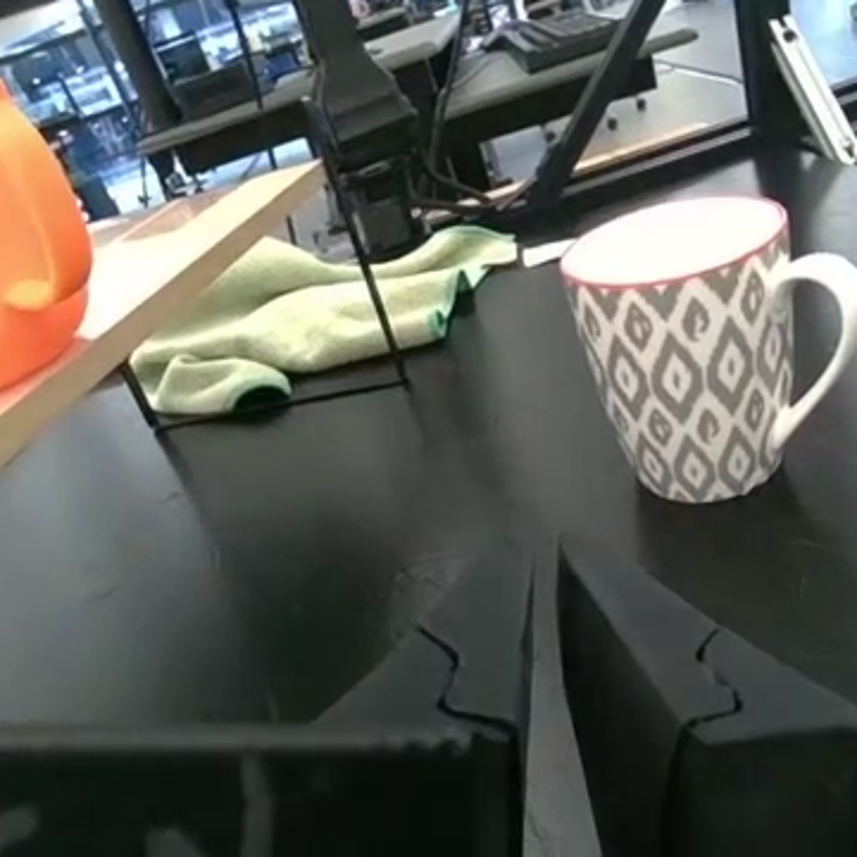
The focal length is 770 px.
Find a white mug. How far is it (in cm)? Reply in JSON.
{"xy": [682, 274], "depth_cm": 26.1}
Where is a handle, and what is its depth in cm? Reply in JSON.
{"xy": [824, 270], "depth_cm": 25.9}
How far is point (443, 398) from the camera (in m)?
0.475
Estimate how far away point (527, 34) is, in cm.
120.4
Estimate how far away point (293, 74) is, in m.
1.151
